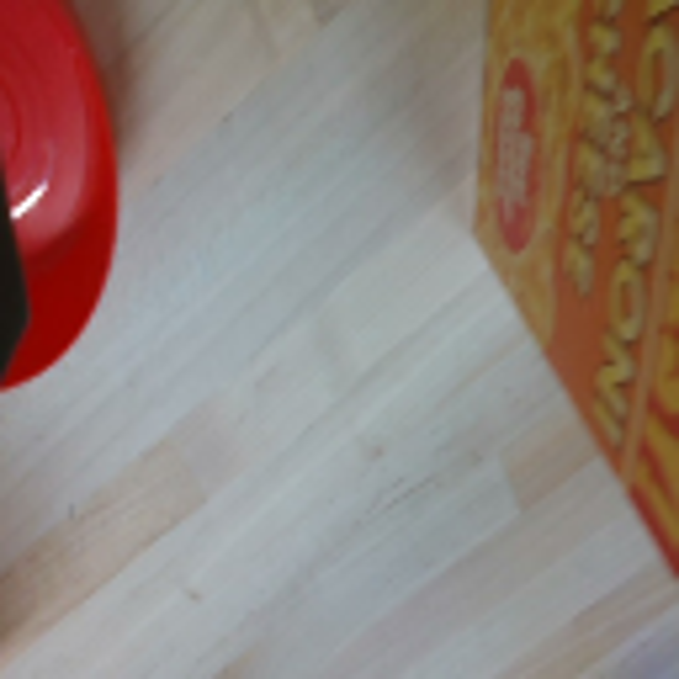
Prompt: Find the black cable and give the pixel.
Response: I'd need a view that shows the black cable, and this one doesn't.

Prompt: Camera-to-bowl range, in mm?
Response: Around 268 millimetres.

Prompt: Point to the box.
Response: (591,225)

